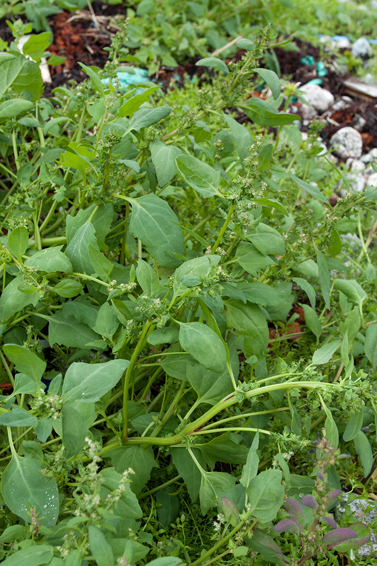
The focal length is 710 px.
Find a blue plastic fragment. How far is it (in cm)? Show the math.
Position in the image: (129, 78)
Endpoints: (102, 83), (147, 74)
Size in the image = √((147 − 102)² + (83 − 74)²) = 46 px
True size ≈ 6.7 cm
Distance = focal length × true size ÷ size in the image = 710 × 6.7 ÷ 46 = 103.4 cm
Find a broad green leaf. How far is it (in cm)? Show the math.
Position in the image: (157, 228)
Endpoints: (140, 197), (176, 266)
Size in the image = √((176 − 140)² + (266 − 197)²) = 78 px
True size ≈ 6.4 cm
Distance = focal length × true size ÷ size in the image = 710 × 6.4 ÷ 78 = 58.3 cm
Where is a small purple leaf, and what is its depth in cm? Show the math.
Position in the image: (338, 537)
Endpoints: (322, 541), (356, 532)
Size in the image = √((356 − 322)² + (541 − 532)²) = 35 px
True size ≈ 2.4 cm
Distance = focal length × true size ÷ size in the image = 710 × 2.4 ÷ 35 = 48.7 cm
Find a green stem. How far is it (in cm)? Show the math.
Position in the image: (128, 372)
Endpoints: (124, 438), (147, 320)
Size in the image = √((147 − 124)² + (438 − 320)²) = 120 px
True size ≈ 9.1 cm
Distance = focal length × true size ÷ size in the image = 710 × 9.1 ÷ 120 = 53.8 cm
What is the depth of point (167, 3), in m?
1.128
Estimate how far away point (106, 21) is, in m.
1.161
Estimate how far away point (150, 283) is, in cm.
54.8
